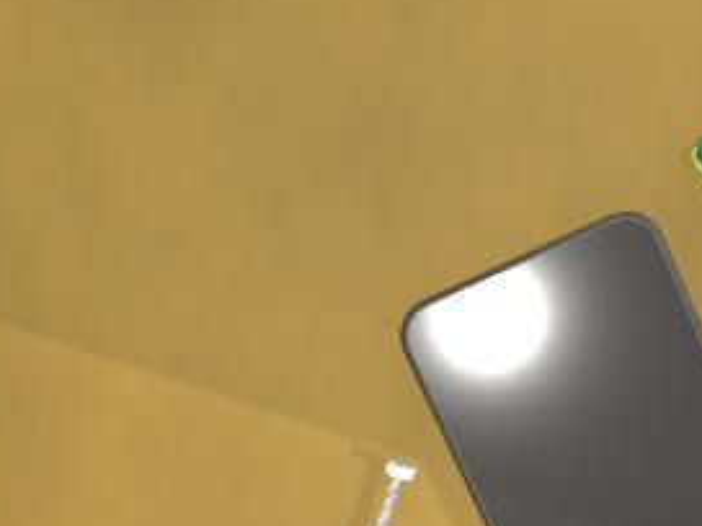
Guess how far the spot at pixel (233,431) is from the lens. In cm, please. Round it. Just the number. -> 26
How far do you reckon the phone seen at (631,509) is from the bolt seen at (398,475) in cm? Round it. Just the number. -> 6
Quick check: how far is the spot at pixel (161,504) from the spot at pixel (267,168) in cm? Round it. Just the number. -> 9
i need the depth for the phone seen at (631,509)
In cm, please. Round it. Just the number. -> 24
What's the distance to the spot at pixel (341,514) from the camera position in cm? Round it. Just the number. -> 26
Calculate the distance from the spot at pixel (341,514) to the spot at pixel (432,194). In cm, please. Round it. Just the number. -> 8
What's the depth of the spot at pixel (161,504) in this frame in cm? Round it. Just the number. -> 27
